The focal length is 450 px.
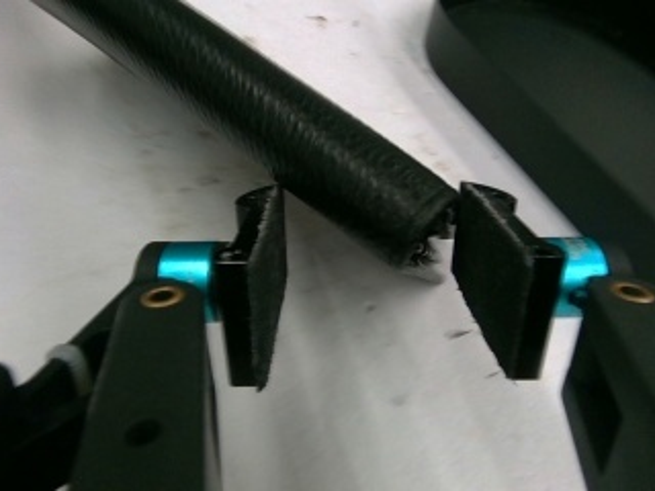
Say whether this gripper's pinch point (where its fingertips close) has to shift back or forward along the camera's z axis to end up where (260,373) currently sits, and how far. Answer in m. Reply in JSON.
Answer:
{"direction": "back", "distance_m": 0.024}

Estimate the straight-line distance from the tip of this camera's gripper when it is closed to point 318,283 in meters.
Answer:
0.045

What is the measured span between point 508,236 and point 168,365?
0.213 feet

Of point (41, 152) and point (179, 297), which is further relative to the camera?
point (41, 152)

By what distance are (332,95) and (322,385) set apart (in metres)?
0.146

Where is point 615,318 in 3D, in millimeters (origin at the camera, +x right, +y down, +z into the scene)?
(43, 11, 66)

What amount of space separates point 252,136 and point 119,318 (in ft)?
0.216

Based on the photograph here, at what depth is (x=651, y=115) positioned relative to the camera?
232mm

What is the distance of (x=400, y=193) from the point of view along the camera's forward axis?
0.104 meters

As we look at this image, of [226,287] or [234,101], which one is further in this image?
[234,101]

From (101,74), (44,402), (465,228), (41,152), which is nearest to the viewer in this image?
(44,402)

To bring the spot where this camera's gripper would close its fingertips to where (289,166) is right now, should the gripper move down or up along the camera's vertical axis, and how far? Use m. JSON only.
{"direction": "up", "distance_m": 0.027}

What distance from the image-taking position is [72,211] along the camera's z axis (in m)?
0.165

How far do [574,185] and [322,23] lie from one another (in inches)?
6.76

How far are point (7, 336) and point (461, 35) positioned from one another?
21.8 centimetres

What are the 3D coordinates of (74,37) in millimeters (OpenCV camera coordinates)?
(-131, -108, 232)

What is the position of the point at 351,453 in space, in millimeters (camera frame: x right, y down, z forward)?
(7, 58, 123)

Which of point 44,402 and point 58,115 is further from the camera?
point 58,115

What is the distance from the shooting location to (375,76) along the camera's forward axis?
0.767 ft

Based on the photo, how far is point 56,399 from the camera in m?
0.066

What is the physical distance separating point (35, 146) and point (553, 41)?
287mm

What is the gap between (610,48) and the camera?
27.2cm

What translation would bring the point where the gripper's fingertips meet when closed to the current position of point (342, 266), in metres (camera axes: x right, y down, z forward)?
(-0.005, 0.001, 0.047)

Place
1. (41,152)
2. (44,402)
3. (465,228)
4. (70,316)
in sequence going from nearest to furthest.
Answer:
1. (44,402)
2. (465,228)
3. (70,316)
4. (41,152)

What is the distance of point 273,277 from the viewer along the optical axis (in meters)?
0.100

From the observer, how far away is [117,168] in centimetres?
17.9

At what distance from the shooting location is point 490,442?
0.418ft
